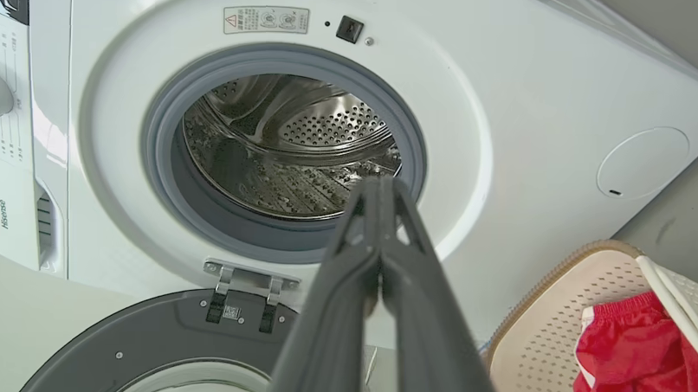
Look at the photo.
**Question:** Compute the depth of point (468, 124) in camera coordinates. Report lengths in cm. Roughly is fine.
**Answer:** 48 cm.

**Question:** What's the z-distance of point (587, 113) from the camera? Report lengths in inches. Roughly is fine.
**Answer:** 18 in.

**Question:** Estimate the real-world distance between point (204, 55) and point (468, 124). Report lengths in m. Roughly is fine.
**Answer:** 0.29 m.

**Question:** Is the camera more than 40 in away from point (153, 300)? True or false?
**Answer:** False.

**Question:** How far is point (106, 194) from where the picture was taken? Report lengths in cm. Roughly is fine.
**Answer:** 55 cm.

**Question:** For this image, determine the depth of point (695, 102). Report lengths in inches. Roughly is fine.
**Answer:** 18 in.

